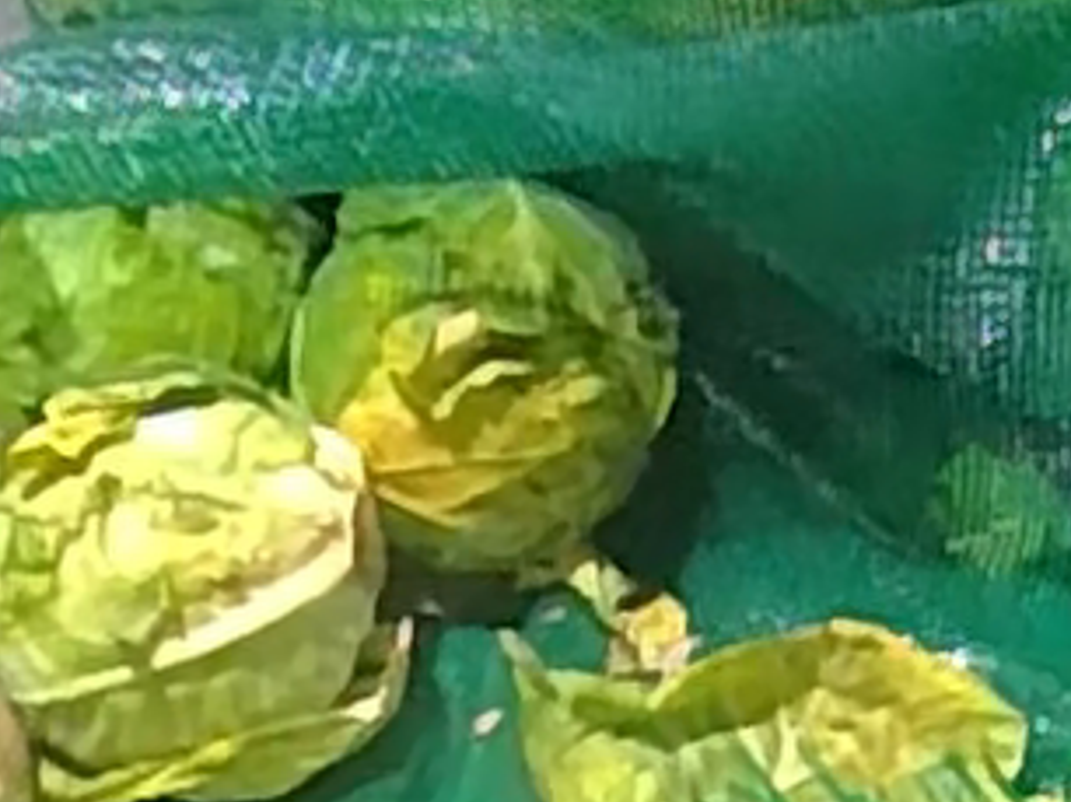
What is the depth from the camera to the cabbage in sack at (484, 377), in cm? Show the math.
Edges: (484, 179), (484, 574)
Real size across the view ≈ 13.9 cm
Size in the image = 574 - 179 = 395 px
Focal length ≈ 2240 px
Distance = focal length × real size / size in the image = 2240 × 13.9 / 395 = 78.8 cm
